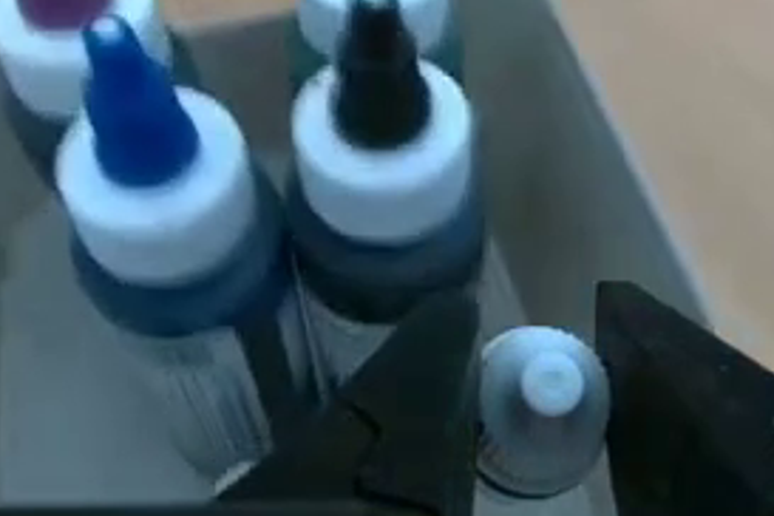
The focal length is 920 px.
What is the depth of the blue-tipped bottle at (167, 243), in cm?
13.8
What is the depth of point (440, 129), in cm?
13.1
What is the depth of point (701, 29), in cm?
29.3
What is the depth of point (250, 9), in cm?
28.8
